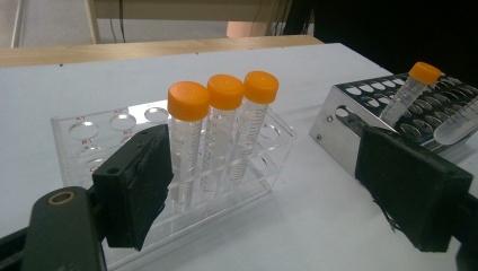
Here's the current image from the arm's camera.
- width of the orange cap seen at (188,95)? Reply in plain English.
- Around 19 millimetres, I'd say.
